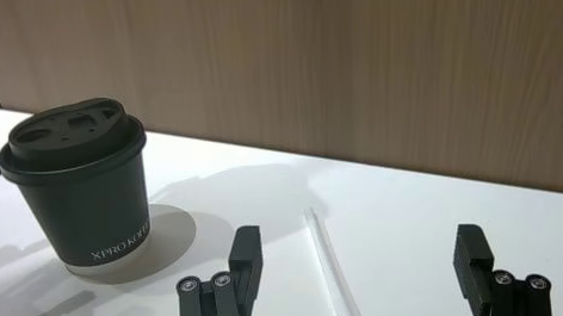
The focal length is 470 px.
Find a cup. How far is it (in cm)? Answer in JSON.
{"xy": [81, 190], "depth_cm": 28.9}
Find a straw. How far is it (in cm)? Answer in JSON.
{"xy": [323, 256], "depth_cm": 34.5}
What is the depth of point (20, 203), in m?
0.414
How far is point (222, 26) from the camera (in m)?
0.447
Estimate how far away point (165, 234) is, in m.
0.374
